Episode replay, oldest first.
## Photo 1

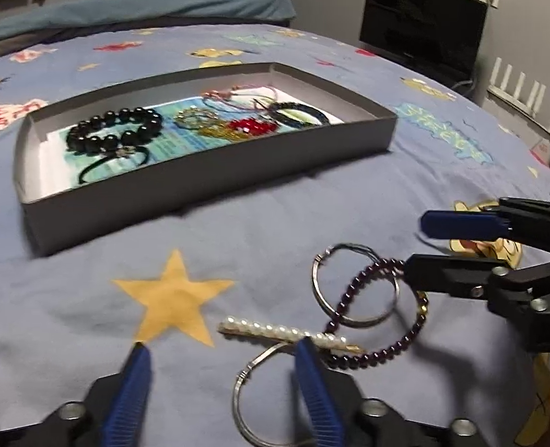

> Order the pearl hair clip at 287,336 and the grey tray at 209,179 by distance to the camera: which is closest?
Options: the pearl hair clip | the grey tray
the pearl hair clip
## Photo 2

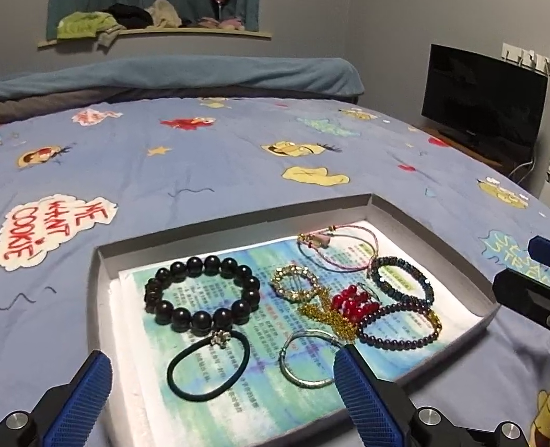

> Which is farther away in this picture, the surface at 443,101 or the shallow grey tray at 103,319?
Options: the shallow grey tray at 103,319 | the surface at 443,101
the surface at 443,101
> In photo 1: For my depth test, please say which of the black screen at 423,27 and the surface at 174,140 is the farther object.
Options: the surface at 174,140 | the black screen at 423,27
the black screen at 423,27
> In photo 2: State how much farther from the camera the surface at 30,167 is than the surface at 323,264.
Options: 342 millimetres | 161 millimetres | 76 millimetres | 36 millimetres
161 millimetres
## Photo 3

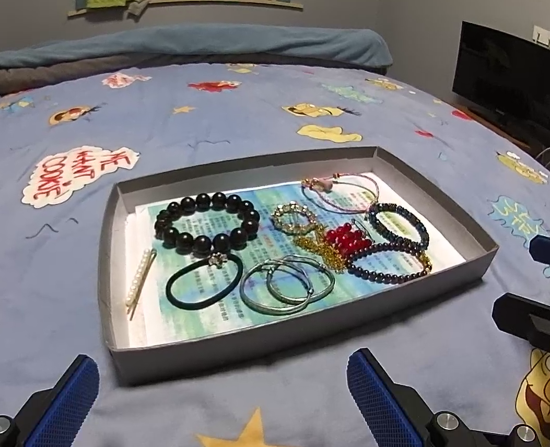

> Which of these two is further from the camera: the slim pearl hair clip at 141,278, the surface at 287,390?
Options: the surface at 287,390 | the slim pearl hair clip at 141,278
the slim pearl hair clip at 141,278
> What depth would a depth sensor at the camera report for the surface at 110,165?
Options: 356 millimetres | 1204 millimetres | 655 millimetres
356 millimetres
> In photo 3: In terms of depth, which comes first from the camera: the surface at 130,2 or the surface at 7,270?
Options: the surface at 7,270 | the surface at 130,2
the surface at 7,270
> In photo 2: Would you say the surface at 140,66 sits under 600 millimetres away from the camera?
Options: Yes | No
No
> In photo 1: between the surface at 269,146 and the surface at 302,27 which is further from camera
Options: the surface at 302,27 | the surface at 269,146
the surface at 302,27
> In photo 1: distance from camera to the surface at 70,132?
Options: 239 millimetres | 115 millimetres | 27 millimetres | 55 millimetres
239 millimetres
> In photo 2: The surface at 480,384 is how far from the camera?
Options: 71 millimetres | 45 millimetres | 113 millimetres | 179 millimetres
179 millimetres
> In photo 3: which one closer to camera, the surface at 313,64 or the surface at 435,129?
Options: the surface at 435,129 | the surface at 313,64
the surface at 435,129
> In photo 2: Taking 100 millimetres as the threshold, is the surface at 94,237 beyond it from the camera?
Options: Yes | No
Yes
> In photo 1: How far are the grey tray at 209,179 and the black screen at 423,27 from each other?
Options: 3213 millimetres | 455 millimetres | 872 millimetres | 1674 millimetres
1674 millimetres
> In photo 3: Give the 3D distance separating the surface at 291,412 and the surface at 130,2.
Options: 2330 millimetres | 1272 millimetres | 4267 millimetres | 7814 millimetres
2330 millimetres
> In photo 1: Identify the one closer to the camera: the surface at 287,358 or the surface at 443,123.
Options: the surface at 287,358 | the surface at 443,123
the surface at 287,358
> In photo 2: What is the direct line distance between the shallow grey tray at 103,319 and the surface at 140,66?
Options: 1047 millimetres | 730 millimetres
1047 millimetres
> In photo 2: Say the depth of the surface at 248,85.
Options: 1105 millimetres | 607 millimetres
1105 millimetres
